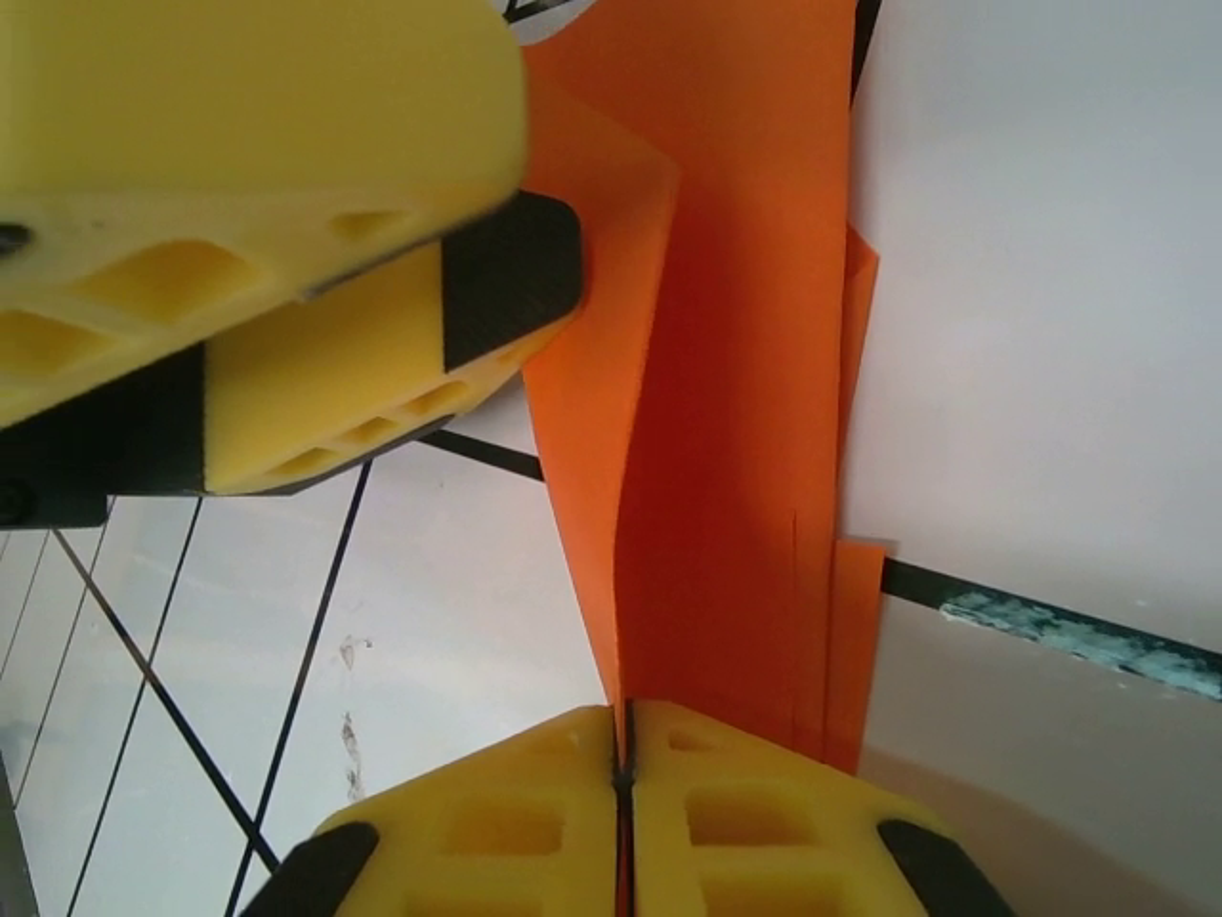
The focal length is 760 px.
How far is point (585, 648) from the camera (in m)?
0.118
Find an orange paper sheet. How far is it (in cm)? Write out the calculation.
Position in the image: (690, 402)
Opposite edges: (527, 384), (854, 373)
Size in pixels = √((854 − 527)² + (384 − 373)²) = 327 px
True size ≈ 4.9 cm
Depth = focal length × true size / size in pixels = 760 × 4.9 / 327 = 11.4 cm
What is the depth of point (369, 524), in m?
0.170
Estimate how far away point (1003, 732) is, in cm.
7.6
